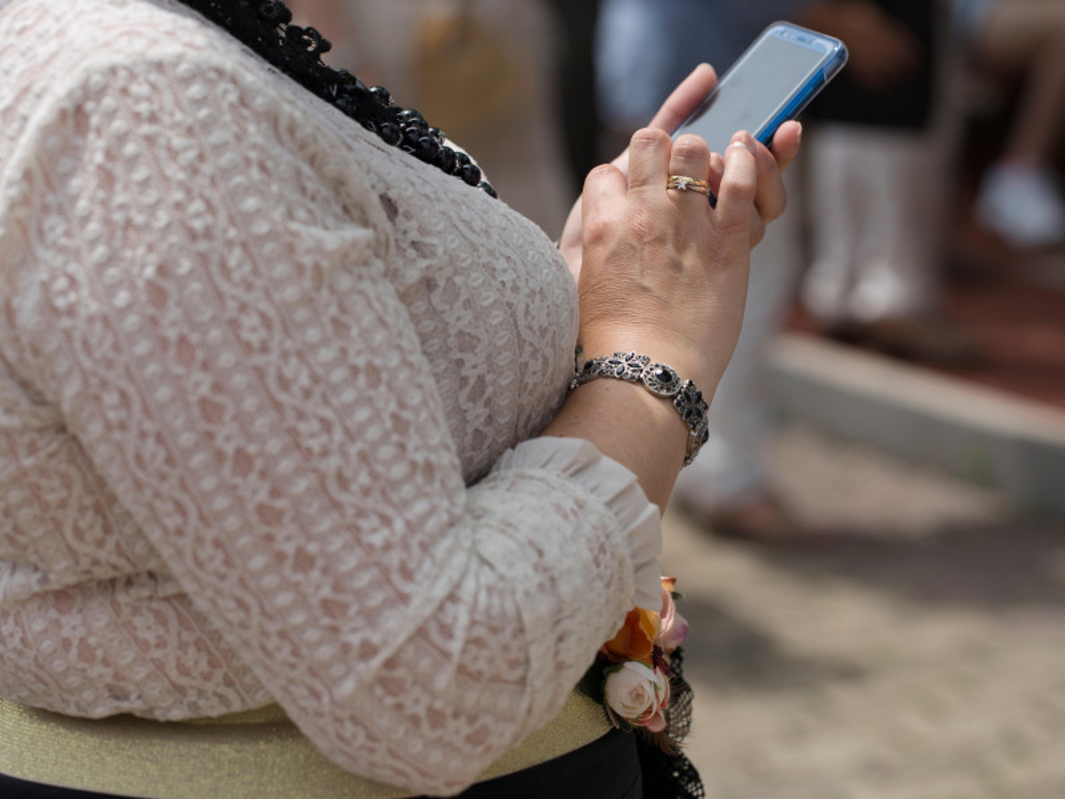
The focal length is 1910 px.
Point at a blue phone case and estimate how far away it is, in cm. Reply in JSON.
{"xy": [792, 92], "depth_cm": 111.2}
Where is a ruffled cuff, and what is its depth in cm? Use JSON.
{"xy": [609, 494], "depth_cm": 90.0}
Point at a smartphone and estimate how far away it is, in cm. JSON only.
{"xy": [767, 85], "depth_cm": 113.4}
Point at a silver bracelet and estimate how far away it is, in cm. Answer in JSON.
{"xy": [658, 388], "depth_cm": 95.1}
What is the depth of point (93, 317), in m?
0.81
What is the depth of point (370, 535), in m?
0.83
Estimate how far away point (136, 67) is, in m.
0.82
